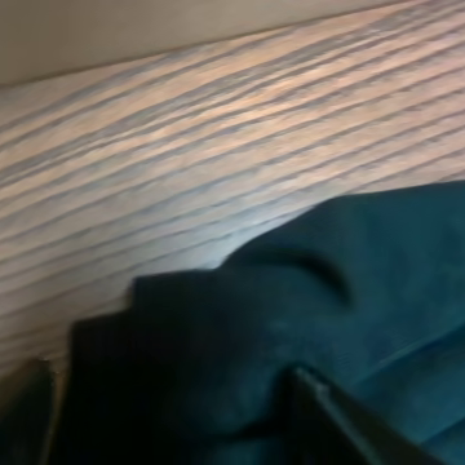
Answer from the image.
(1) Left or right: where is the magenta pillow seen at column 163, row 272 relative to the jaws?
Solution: I don't see a magenta pillow.
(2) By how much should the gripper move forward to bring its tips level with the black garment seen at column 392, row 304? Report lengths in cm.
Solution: Along the gripper's pointing direction, the black garment seen at column 392, row 304 lies ahead of the fingertips by 2.7 centimeters.
